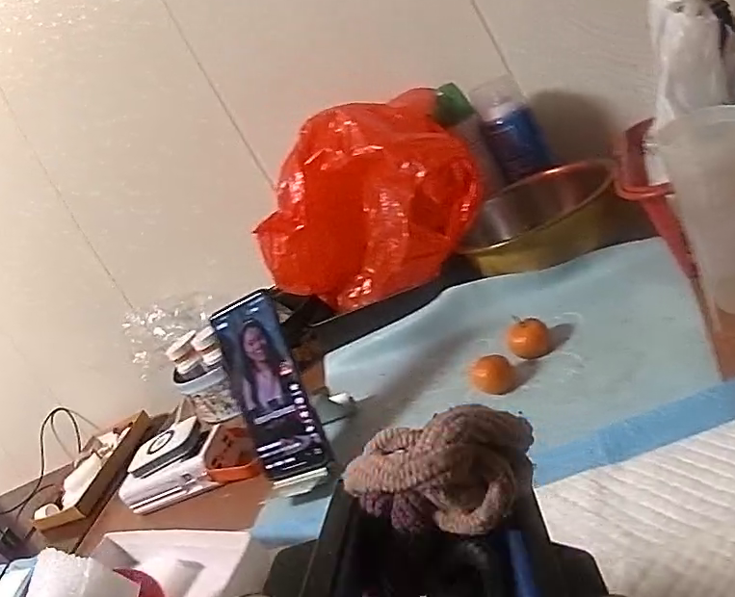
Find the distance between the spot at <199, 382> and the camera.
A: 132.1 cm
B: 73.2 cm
B

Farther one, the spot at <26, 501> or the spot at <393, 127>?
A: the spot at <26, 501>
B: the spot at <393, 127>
A

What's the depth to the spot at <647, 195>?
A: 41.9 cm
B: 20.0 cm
A

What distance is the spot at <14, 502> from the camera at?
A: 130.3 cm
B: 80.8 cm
A

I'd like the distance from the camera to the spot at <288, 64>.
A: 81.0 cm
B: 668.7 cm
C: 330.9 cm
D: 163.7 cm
A

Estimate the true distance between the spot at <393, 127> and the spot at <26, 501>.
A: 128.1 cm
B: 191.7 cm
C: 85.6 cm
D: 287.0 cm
A

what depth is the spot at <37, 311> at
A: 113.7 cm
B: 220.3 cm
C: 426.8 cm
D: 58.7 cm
A

